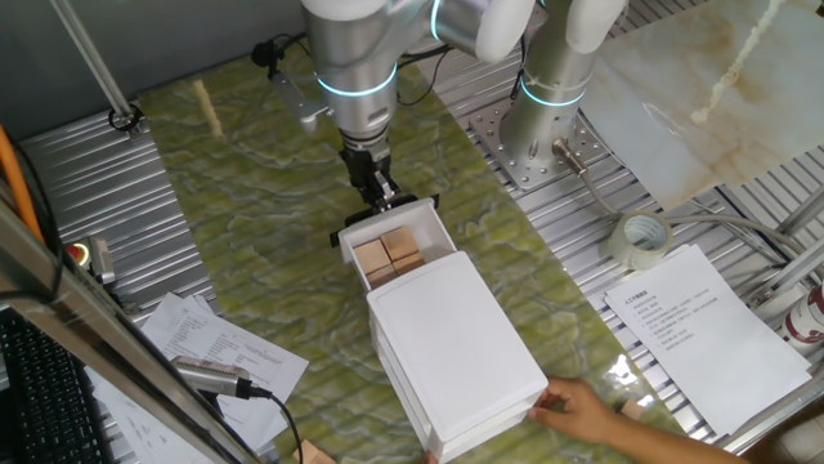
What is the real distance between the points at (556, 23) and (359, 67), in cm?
45.6
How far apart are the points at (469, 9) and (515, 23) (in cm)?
5.4
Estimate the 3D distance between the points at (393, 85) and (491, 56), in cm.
13.1
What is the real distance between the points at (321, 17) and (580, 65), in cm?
58.1
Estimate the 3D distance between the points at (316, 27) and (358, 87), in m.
0.088
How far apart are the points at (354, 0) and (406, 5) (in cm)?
7.5
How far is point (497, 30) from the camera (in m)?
0.643
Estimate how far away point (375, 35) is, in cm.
63.3
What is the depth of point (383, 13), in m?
0.617
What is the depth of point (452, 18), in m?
0.659
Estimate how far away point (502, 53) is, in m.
0.678
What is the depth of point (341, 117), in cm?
74.3
